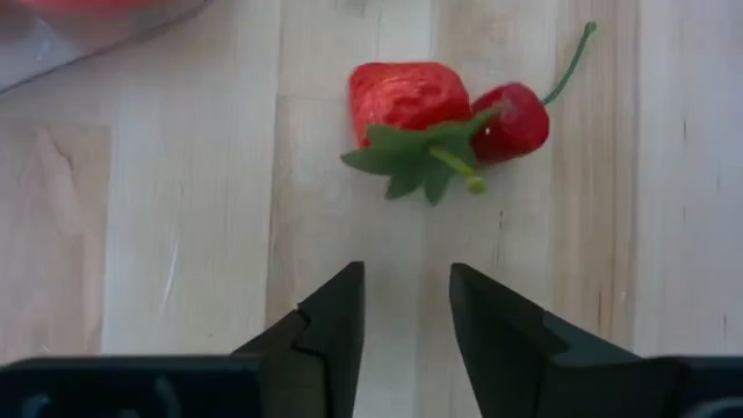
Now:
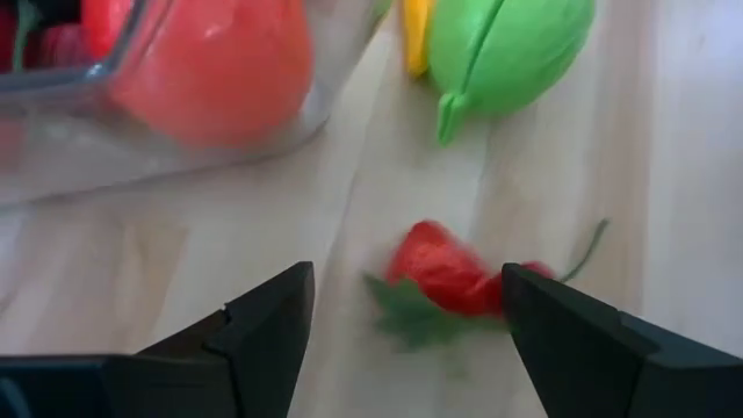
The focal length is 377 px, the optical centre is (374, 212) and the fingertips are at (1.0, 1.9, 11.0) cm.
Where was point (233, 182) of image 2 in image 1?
[146, 59]
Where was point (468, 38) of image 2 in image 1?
out of view
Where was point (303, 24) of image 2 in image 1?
out of view
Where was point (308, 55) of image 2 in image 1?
out of view
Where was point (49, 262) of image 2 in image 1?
out of view
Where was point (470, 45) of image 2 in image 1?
out of view
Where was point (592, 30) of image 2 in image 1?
out of view
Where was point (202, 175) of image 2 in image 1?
[107, 58]
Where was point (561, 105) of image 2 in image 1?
out of view
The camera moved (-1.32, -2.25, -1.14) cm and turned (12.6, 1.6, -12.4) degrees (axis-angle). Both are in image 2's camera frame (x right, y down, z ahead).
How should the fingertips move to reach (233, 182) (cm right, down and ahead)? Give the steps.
Same point in image 1: (146, 59)
Lens distortion: small
With the camera's turn undone = (146, 59) rotated by (-12.6, -1.6, 12.4) degrees = (177, 104)
Disparity in y = 104 − 182 = -78 px
Pixels from centre = 104 − 212 = -108 px
Depth = (focal length × move down − pixels from centre × move ahead) / disparity = (377 × (-2.25) − (-108) × (-1.14)) / (-78) = (-848.25 − 123.12) / (-78) = -971.37 / (-78) = 12.5 cm
Right of the camera = (x − centre x) × depth / focal length = (233 − 374) × 12.5 / 377 = -4.7 cm
Down from the camera = (y − centre y) × depth / focal length = (182 − 212) × 12.5 / 377 = -1.0 cm
From the fingertips = (right, down, depth) − fingertips = (-4.7, -1.0, 12.5) − (1.0, 1.9, 11.0) = (-5.7, -2.9, 1.5) cm
Between the fingers? no
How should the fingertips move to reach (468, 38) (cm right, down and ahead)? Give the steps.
Same point in image 1: out of view, so can't triangulate
Estimated depth ≈ 11.0 cm
Right of the camera = (x − centre x) × depth / focal length = (468 − 374) × 11.0 / 377 = 2.7 cm
Down from the camera = (y − centre y) × depth / focal length = (38 − 212) × 11.0 / 377 = -5.1 cm
From the fingertips = (right, down, depth) − fingertips = (2.7, -5.1, 11.0) − (1.0, 1.9, 11.0) = (1.7, -7.0, 0.0) cm
Between the fingers? no
